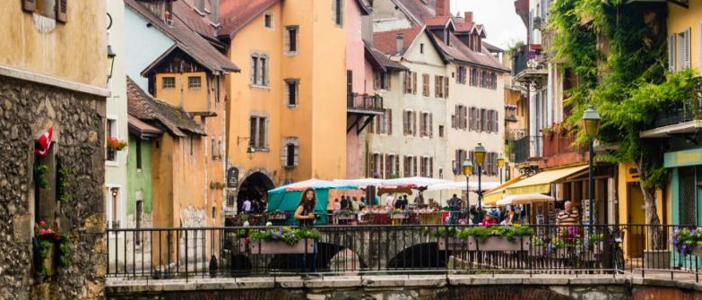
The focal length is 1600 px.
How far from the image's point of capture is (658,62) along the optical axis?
36.6 metres

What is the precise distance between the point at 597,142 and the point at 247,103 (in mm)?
37102

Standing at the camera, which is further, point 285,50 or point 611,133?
point 285,50

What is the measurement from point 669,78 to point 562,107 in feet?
44.5

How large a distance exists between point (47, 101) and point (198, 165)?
112 feet

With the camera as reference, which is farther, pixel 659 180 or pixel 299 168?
pixel 299 168

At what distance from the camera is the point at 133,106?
171 feet

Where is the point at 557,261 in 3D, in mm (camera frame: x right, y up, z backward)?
(3728, -2027, -28877)

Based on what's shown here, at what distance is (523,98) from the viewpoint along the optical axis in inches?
3008

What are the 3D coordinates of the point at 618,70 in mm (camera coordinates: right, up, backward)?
(6209, 1856, -37093)

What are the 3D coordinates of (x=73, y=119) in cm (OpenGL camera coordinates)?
(-416, 46, -2418)

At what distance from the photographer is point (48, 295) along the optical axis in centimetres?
2292

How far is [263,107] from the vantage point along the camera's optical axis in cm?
7621

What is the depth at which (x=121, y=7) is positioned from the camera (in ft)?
152

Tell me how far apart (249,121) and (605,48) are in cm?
3655

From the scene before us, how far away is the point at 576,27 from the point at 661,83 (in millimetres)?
6112

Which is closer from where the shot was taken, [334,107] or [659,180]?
[659,180]

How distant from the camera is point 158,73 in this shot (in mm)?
60590

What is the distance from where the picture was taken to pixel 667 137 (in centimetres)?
3614

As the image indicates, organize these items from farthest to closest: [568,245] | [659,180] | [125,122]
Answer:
[125,122] > [659,180] > [568,245]

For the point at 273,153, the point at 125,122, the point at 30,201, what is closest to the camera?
the point at 30,201

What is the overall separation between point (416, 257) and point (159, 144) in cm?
1162

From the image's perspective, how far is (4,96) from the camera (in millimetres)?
21272
